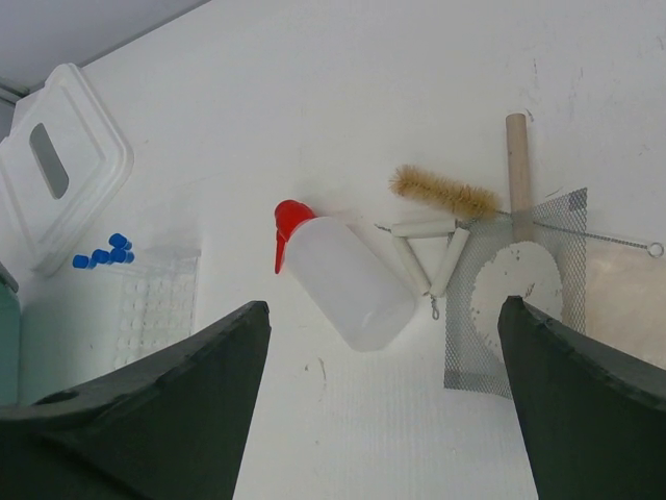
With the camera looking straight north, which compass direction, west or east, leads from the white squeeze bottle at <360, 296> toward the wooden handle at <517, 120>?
East.
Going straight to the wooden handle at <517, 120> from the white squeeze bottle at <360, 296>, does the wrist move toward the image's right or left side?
Right.
